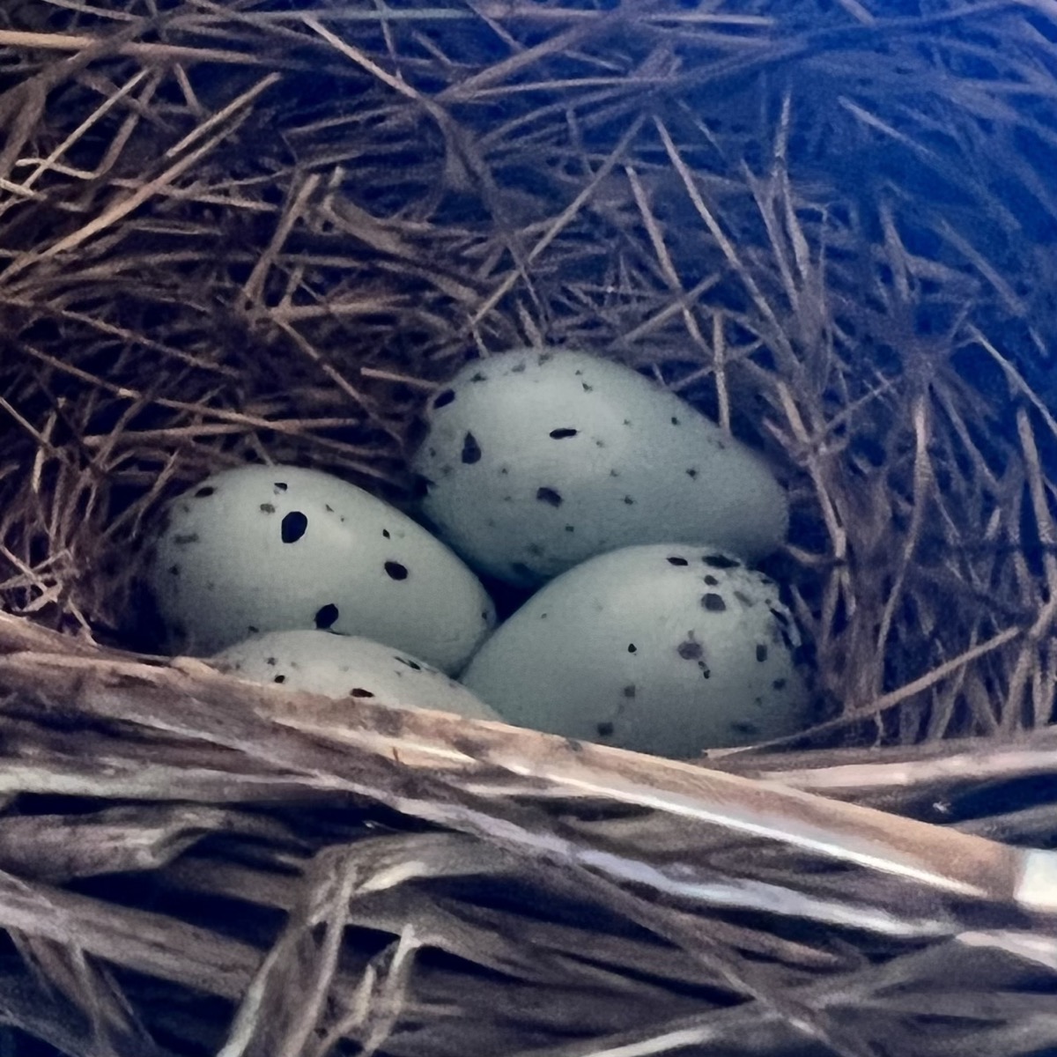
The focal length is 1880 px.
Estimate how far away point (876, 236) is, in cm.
13.0
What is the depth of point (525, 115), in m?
0.134
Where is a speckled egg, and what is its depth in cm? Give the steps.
Pixel: (585, 466)
Opposite edges: (423, 447), (784, 495)
Span in pixels = sqrt((784 - 423)**2 + (495 - 447)**2) = 364 px
True span ~ 2.4 cm
Depth = focal length * true span / span in pixels = 1880 * 2.4 / 364 = 12.4 cm
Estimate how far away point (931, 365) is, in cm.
12.6
